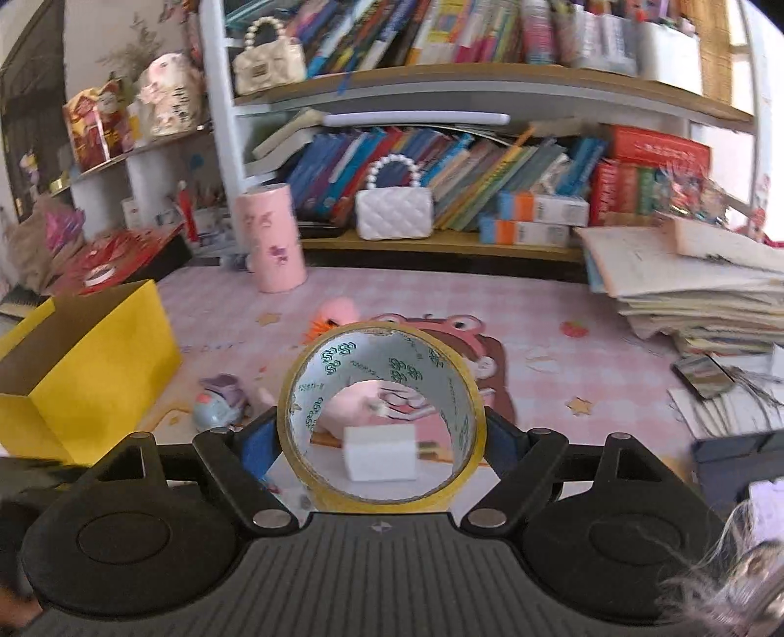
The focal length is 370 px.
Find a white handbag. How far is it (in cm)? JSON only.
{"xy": [398, 211], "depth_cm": 58.6}
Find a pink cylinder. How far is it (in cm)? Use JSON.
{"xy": [265, 208], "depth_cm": 50.7}
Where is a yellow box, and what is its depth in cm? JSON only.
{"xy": [85, 366], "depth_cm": 25.6}
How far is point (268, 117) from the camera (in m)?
0.696
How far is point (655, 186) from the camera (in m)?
0.451
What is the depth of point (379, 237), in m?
0.610
